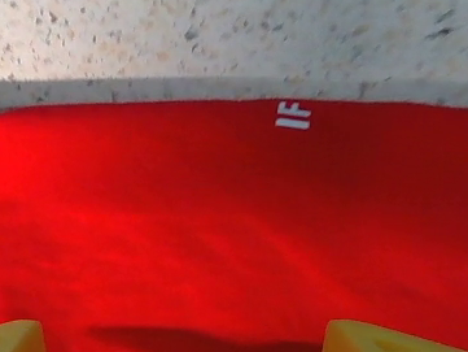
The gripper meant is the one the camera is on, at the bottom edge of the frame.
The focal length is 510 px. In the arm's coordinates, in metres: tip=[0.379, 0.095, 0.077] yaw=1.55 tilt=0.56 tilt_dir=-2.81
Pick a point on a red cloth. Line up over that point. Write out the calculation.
Red cloth: at (183, 243)
Where the gripper would land: (226, 285)
Gap right in the image ≈ -0.013 m
Gap up in the image ≈ 0.013 m
Image right, in the arm's axes = (cos(yaw), sin(yaw)) = (cos(1.55), sin(1.55)) = (0.021, 1.000)
Image up, in the arm's axes = (-sin(yaw), cos(yaw)) = (-1.000, 0.021)
Move = gap right * image right + gap up * image up = -0.013 * (0.021, 1.000) + 0.013 * (-1.000, 0.021) = (-0.013, -0.013) m
Target = tip + move = (0.379, 0.095) + (-0.013, -0.013) = (0.366, 0.082) m
Length of the move = sqrt((-0.013)^2 + (-0.013)^2) = 0.018 m
Lined up already (within 0.02 m)? 0.018 < 0.02, so yes
